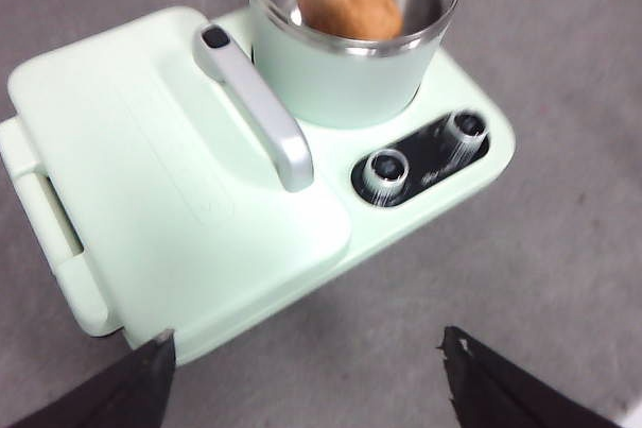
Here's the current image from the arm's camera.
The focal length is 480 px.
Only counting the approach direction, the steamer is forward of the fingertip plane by 0.262 m.
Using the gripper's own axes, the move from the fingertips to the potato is 0.026 m right, 0.099 m up and 0.286 m forward.
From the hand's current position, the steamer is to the right.
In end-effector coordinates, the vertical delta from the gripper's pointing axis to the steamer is 0.050 m up.
